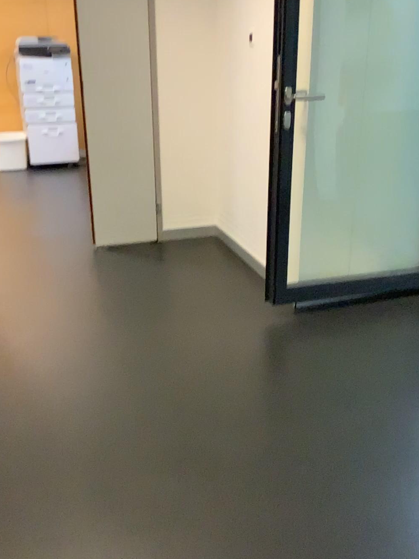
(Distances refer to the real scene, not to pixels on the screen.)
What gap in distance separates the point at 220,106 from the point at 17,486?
2.95 metres

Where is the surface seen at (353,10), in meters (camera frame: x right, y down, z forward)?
(0.64, -1.19, 3.03)

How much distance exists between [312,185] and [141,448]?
156 cm

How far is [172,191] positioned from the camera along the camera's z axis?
457 cm

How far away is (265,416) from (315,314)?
0.98 meters

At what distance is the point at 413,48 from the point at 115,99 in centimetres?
186

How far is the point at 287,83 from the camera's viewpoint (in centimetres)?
304

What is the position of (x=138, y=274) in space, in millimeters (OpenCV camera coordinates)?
(-433, -33, 4077)

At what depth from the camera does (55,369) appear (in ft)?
9.63

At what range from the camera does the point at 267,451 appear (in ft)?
7.67

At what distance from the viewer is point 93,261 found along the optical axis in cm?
431

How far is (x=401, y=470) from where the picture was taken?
2.22 meters

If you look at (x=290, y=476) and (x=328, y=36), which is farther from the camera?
(x=328, y=36)

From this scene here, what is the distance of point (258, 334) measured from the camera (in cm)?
323

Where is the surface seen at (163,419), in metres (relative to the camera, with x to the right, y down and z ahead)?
(-0.18, 0.53, 2.54)

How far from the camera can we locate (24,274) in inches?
161

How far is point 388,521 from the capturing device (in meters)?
2.00

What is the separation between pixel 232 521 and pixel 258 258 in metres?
2.19

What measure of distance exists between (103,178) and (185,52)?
950 mm
